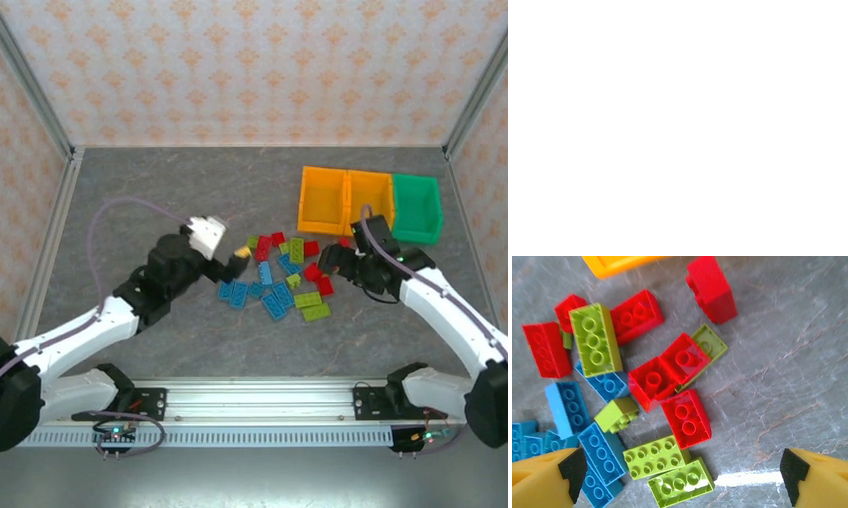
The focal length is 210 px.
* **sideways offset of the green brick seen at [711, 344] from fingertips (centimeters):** 2.7 to the right
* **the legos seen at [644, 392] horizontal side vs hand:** left
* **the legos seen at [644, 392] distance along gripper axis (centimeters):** 8.0
